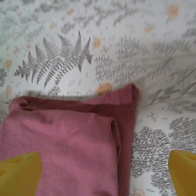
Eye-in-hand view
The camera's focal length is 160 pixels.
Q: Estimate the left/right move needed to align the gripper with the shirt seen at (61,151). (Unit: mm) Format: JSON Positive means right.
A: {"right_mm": -46}
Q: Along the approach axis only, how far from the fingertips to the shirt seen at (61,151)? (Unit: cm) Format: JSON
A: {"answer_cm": 6.1}
